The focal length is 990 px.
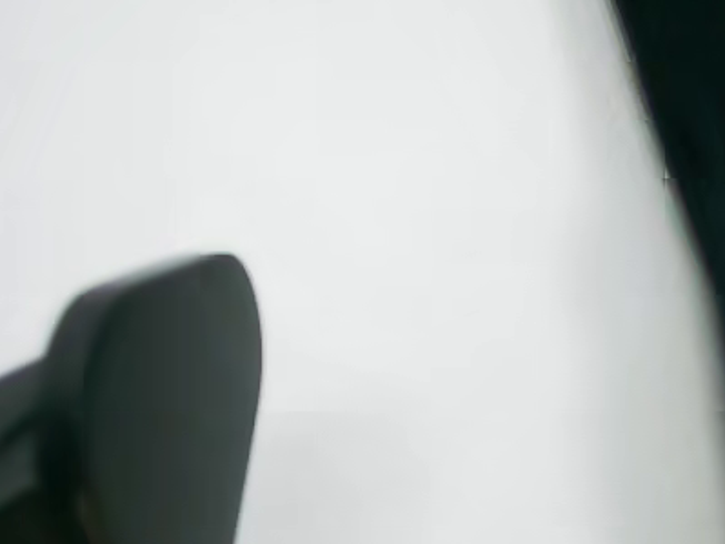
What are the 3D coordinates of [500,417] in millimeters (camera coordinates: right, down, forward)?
(33, 35, 233)

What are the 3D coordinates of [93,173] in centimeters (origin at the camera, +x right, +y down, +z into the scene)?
(-6.7, -2.4, 28.0)

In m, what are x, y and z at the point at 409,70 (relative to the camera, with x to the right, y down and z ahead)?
(0.012, -0.045, 0.234)

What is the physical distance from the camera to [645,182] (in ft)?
0.678

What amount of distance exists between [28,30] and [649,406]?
0.185 metres

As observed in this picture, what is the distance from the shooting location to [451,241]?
23.4 cm

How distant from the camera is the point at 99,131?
27.7cm

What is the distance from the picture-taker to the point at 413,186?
0.237 metres

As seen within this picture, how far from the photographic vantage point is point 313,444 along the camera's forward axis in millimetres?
263

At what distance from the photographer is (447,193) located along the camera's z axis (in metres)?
0.233

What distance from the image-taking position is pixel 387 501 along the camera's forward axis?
253 millimetres

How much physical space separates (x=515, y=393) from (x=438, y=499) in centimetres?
3.6

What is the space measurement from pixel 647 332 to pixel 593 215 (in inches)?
1.11

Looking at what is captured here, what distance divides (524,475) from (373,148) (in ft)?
0.280

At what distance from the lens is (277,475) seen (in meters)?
0.271

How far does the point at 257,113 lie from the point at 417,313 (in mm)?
62

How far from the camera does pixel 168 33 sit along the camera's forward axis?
26.4 centimetres
